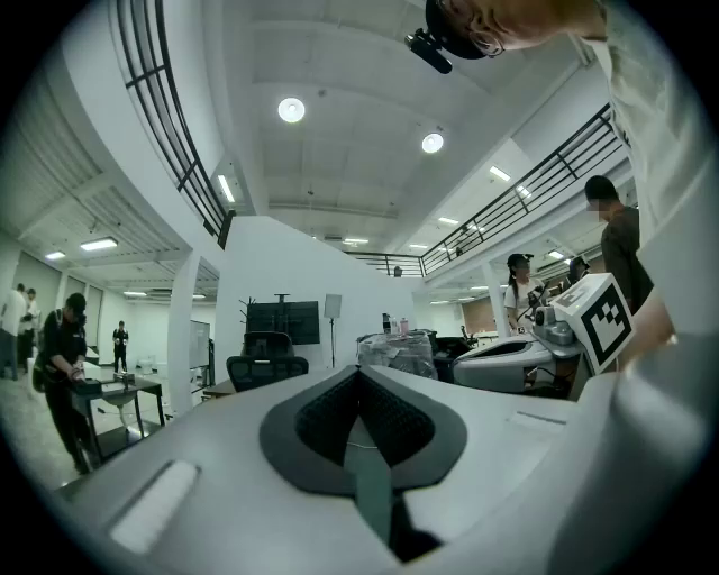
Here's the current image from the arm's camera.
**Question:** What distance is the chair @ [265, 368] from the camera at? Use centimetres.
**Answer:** 86.5 centimetres.

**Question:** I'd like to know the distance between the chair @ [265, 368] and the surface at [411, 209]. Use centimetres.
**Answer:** 705.8 centimetres.

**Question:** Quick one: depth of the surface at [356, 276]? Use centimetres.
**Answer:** 343.3 centimetres.

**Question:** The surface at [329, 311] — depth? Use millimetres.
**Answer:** 2661 millimetres.

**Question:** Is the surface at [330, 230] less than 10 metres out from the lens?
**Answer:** Yep.

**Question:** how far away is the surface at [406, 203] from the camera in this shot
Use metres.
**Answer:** 6.518 metres.

